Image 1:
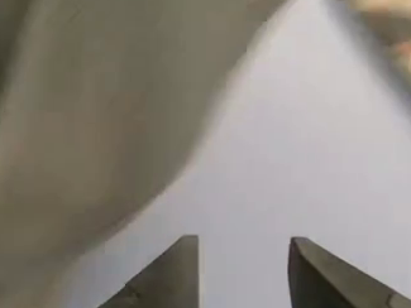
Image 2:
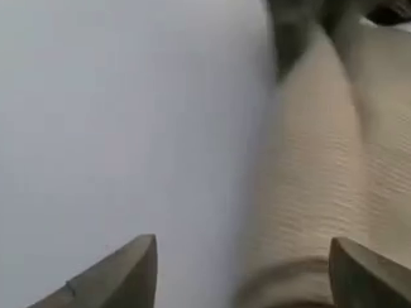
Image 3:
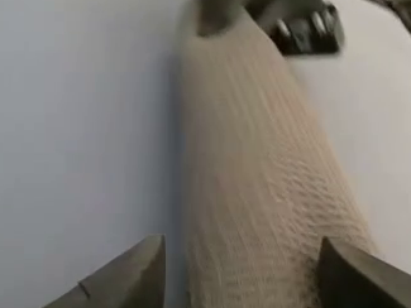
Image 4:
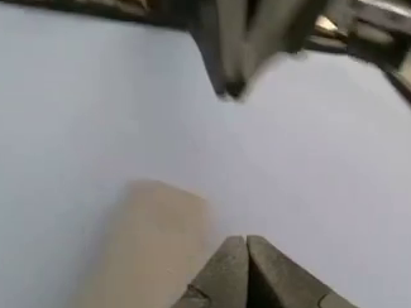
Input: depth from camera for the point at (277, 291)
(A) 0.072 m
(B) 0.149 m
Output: A
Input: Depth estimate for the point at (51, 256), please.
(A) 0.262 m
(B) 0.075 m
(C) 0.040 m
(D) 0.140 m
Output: A
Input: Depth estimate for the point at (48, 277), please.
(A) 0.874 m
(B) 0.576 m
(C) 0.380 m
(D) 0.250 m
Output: D
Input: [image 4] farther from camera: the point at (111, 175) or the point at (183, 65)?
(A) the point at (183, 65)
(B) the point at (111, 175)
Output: A
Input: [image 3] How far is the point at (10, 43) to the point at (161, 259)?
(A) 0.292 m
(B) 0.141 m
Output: B
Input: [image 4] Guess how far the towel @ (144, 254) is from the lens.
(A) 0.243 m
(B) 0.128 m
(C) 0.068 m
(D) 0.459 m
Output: A
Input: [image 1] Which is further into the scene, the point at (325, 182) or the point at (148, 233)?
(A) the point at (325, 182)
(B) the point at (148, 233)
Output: A
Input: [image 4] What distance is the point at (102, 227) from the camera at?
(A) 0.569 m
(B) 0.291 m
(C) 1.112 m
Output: B
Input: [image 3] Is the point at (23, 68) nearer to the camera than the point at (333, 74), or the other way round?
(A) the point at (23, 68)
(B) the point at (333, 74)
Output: A
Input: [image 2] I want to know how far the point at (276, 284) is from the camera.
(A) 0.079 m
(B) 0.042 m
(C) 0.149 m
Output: C
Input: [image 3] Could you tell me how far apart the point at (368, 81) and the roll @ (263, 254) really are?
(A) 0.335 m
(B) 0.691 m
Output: A
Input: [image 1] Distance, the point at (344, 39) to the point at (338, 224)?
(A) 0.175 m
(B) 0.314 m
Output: B
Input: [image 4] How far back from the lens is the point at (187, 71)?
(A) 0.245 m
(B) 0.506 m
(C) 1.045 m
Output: B
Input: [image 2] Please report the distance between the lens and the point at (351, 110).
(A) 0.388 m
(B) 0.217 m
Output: B
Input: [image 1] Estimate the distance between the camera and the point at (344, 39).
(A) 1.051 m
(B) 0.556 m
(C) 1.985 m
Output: B
